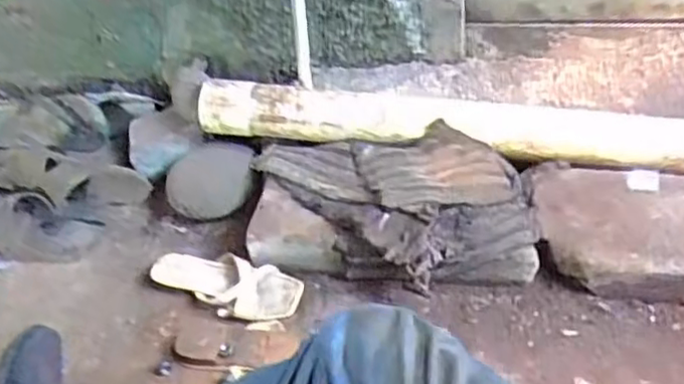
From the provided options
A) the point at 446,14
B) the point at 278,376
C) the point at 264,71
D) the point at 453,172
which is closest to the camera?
the point at 278,376

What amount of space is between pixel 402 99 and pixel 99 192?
0.55m

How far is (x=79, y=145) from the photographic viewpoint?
50.79 inches

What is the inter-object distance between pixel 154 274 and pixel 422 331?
608 mm

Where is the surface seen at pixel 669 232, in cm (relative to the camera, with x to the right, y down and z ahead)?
(44.1, 5.5, 91.4)

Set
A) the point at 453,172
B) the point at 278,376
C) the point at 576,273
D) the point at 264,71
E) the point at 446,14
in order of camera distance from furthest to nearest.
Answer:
the point at 264,71 > the point at 446,14 > the point at 453,172 > the point at 576,273 > the point at 278,376

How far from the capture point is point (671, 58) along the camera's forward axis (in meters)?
1.14

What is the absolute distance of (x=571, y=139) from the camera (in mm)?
1025

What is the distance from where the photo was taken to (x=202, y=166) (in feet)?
3.96

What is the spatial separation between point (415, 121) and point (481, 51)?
8.74 inches

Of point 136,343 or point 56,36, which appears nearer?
point 136,343

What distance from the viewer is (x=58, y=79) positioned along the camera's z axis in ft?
4.54

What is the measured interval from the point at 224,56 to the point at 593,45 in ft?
2.17

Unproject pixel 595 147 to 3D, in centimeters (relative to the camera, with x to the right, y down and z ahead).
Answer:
(38.2, -6.7, 102.1)

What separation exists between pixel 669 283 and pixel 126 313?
0.76 m

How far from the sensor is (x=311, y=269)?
1.01m

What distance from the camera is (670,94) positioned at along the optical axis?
1.07 m

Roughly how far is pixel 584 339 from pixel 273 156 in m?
0.56

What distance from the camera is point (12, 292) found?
3.454 ft

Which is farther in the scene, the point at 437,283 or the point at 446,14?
the point at 446,14

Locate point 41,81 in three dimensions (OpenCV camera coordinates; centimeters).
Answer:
(-61.6, -22.6, 139.2)

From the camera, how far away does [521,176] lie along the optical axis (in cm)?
102.7

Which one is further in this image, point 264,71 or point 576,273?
point 264,71
